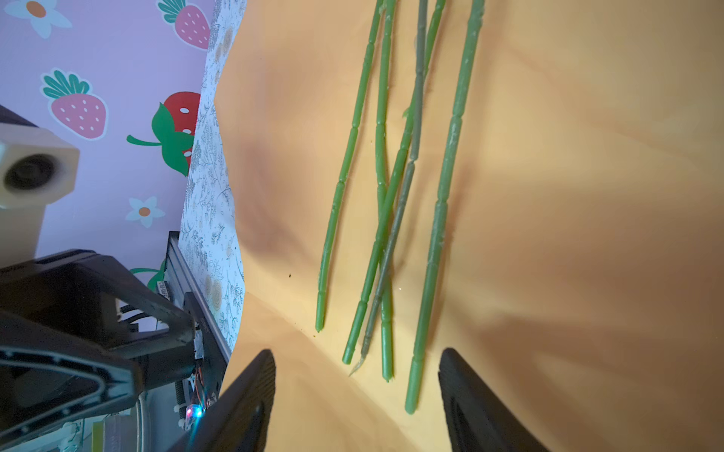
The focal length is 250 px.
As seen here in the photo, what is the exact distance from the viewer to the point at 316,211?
204mm

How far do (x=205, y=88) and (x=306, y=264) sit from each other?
43.1 cm

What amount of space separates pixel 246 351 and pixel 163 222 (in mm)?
438

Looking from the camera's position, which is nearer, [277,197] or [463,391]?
[463,391]

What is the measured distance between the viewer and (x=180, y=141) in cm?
53.1

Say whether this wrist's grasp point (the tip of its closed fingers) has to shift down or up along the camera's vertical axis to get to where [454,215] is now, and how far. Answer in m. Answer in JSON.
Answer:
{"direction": "up", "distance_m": 0.053}

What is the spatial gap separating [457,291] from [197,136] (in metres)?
0.525

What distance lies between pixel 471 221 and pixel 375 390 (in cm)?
10.9

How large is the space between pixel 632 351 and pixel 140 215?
0.695m

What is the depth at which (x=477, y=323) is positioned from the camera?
11.4cm

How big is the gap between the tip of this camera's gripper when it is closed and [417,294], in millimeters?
55

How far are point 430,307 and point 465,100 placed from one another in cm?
9.8

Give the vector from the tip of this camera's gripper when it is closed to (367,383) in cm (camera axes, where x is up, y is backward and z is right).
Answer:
(-4.4, -6.2, 0.7)

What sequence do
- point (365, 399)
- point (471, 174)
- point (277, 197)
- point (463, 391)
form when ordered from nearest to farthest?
1. point (463, 391)
2. point (471, 174)
3. point (365, 399)
4. point (277, 197)

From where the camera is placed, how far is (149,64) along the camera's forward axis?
468 millimetres

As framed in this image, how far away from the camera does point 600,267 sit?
0.088m

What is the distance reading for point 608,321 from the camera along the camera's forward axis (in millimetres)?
86

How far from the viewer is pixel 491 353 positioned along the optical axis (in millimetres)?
109

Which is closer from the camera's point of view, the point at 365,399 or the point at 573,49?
the point at 573,49

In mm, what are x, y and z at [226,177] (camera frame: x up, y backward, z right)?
(55, -352, -183)

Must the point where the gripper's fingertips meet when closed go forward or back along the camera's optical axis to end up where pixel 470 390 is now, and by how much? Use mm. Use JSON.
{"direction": "back", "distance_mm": 23}

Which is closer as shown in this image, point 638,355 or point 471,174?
point 638,355

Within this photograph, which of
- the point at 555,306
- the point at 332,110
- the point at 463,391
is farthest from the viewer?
the point at 332,110

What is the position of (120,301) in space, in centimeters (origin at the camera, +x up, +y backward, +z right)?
(-4.4, -14.6, -13.7)

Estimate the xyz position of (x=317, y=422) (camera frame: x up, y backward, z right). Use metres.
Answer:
(-0.138, -0.186, -0.030)

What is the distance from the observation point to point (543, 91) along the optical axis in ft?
0.336

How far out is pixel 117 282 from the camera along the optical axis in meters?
0.134
